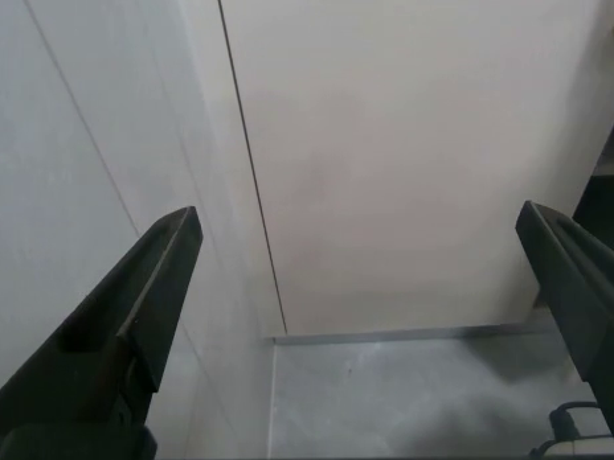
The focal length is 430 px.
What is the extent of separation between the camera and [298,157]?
1.483 feet

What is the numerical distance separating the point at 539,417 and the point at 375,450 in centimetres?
27.6

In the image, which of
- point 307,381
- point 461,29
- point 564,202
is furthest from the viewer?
point 307,381

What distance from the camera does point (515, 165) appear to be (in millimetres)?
473

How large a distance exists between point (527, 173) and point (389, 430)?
451 millimetres

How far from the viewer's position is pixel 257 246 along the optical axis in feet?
1.78

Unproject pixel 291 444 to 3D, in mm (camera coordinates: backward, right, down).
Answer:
(-672, -23, 337)

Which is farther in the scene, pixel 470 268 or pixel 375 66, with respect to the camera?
pixel 470 268

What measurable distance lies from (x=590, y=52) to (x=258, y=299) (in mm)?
487

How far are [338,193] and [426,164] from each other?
0.10 m

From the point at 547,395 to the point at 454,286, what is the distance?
284mm

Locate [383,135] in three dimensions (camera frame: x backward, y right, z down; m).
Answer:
(-0.438, 0.078, -0.096)

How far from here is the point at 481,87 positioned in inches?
15.88

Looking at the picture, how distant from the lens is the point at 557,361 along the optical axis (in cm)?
74.7

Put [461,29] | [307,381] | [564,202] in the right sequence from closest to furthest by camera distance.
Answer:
[461,29] → [564,202] → [307,381]

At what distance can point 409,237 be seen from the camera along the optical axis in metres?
0.55

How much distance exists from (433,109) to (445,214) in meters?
0.15

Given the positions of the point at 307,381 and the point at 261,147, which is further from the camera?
the point at 307,381

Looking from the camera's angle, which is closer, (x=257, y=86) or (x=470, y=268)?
(x=257, y=86)

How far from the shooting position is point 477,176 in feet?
1.58

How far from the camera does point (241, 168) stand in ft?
1.52

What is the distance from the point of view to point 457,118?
42.6 cm

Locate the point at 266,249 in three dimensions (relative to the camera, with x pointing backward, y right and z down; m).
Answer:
(-0.548, -0.050, 0.024)
